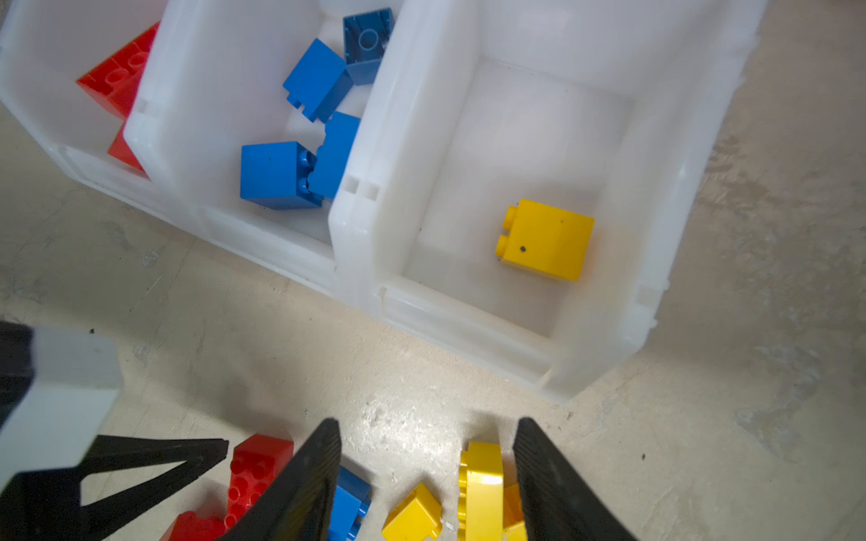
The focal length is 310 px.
If the blue brick at x=278, y=166 were in the middle of the frame, which direction, right or left, would the camera turn to put the yellow lego at x=545, y=243 there instead?
(A) left
(B) right
B
Is the pixel column number of the blue brick at x=278, y=166 higher than that of the image's centre column?
(A) no
(B) yes
A
If the red lego at x=263, y=455 were slid straight up to the top edge of the photo, would it still be in the right half?
(A) yes
(B) no
B
If x increases rightward in the image, is the image x of the red lego at x=263, y=455 minus the image x of the yellow lego at x=545, y=243 negative or positive?
(A) positive
(B) negative
B
